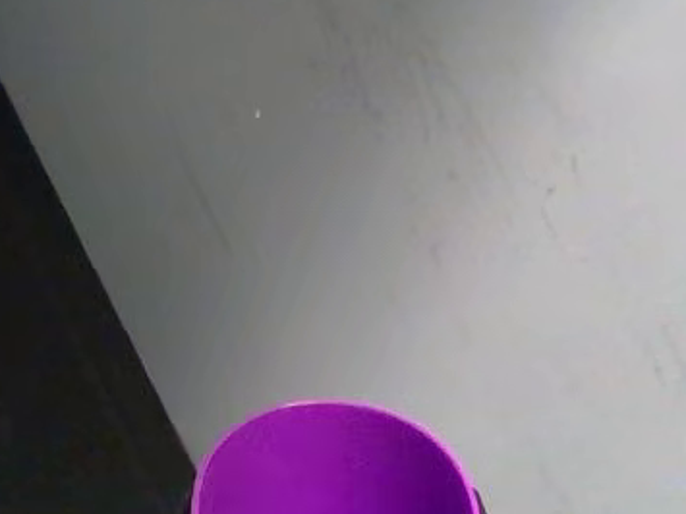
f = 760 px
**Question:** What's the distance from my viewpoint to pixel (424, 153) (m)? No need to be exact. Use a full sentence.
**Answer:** Seen from the camera, pixel (424, 153) lies at a depth of 0.69 m.

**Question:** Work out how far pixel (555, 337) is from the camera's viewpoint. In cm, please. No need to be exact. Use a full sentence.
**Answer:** The depth of pixel (555, 337) is 70 cm.

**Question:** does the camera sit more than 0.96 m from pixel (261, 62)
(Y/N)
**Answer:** N

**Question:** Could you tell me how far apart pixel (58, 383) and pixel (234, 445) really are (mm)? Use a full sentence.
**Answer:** Pixel (58, 383) and pixel (234, 445) are 259 mm apart.

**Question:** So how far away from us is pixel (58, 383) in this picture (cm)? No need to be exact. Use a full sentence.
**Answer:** Measured from the camera, pixel (58, 383) is 38 cm away.

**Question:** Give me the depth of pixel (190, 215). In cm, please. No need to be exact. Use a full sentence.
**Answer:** The range from the camera to pixel (190, 215) is 75 cm.

